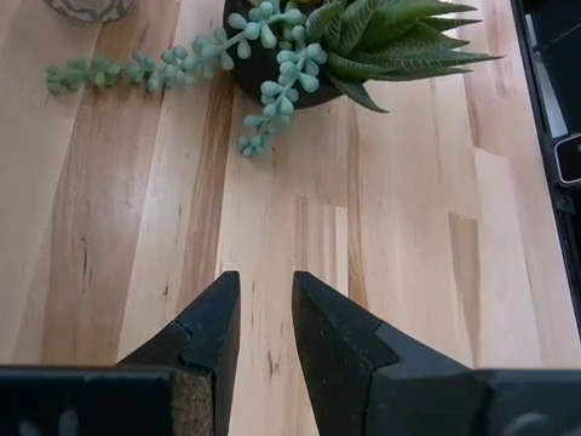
1. alignment move for the small plant located at 331,44, in inches? Round it. Number only. Use signs: + is right and down.
[+1, -3]
2. How far in front of the tool tip does the small plant located at 331,44 sit along the approach axis, ignoring sideways offset, in inches? Round it. Number only.
5
